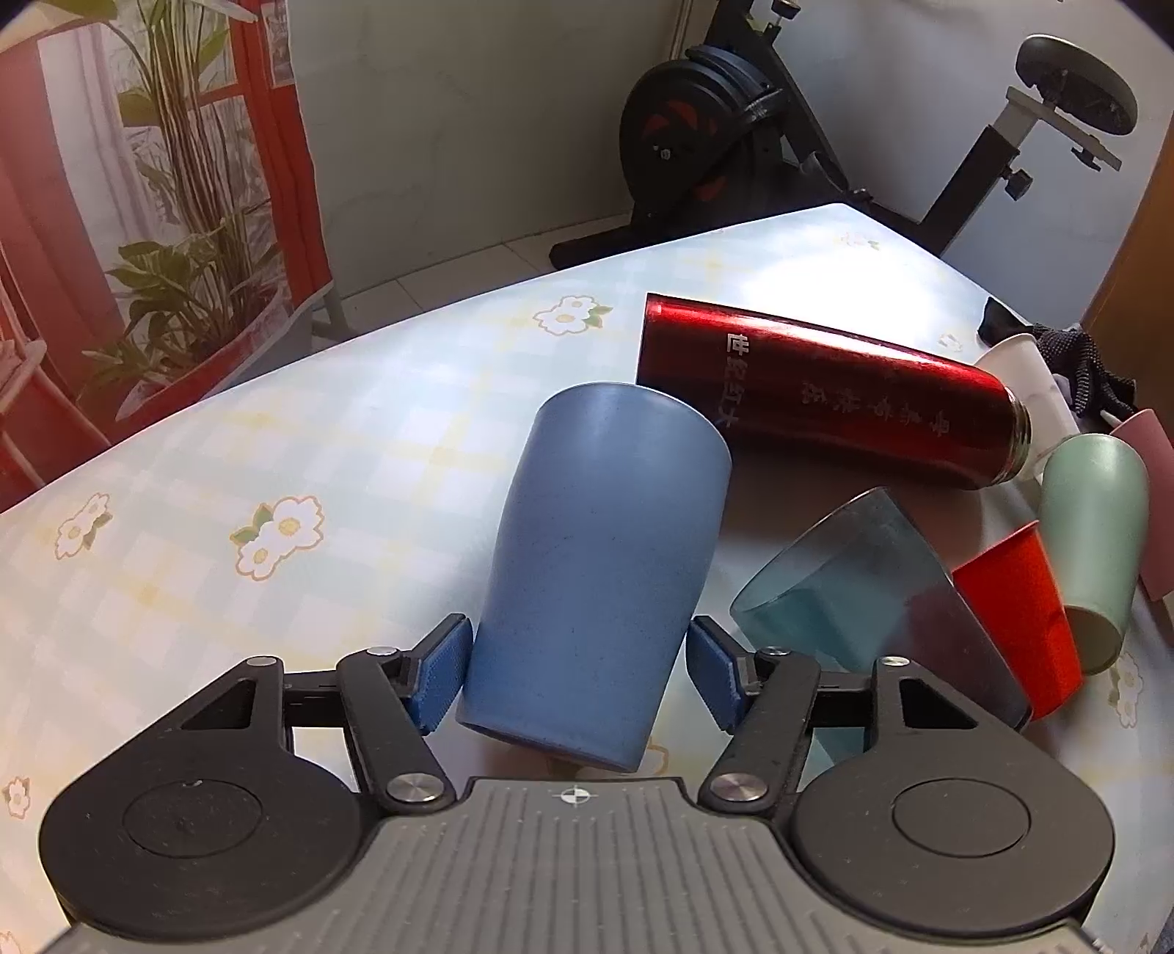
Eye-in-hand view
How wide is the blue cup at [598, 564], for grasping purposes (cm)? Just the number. 6
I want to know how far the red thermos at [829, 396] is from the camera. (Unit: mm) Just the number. 203
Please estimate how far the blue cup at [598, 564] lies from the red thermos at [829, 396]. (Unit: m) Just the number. 0.13
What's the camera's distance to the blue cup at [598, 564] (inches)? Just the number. 5
